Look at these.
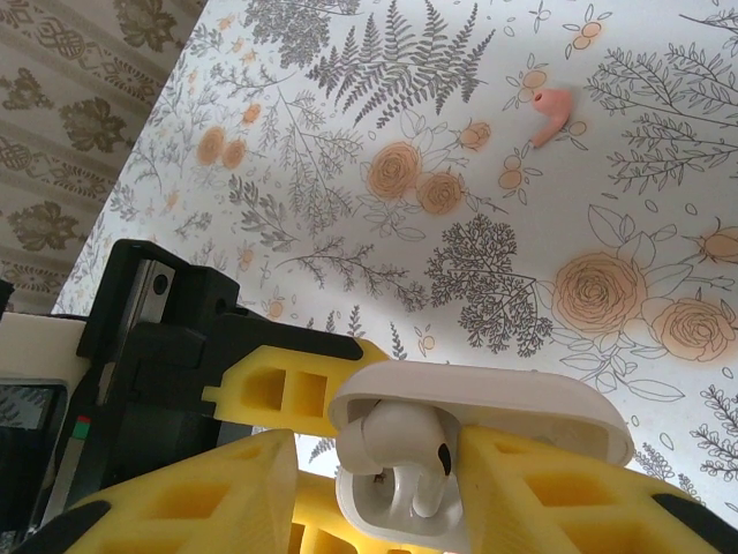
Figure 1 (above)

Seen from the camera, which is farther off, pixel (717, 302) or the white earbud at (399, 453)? Pixel (717, 302).
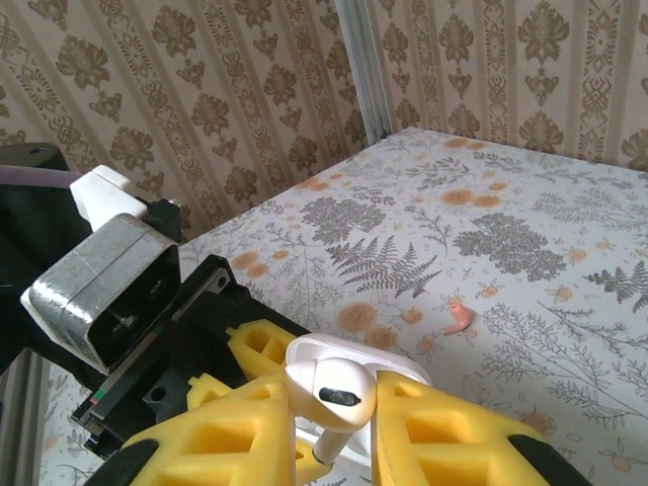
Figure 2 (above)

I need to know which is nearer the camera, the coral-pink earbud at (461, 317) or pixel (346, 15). The coral-pink earbud at (461, 317).
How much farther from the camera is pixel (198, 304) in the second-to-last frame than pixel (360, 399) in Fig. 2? 6.2 centimetres.
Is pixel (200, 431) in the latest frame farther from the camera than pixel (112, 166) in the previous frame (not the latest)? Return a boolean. False
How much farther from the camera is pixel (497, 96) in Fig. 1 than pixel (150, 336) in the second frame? 9.2 centimetres.
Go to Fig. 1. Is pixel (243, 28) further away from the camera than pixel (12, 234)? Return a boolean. False
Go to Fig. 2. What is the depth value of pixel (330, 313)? 42.2 centimetres.
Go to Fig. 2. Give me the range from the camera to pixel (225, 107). 69.4 centimetres.
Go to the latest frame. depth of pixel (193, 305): 18.7 centimetres.
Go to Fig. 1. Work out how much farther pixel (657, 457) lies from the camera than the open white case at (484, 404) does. 10.2 centimetres.
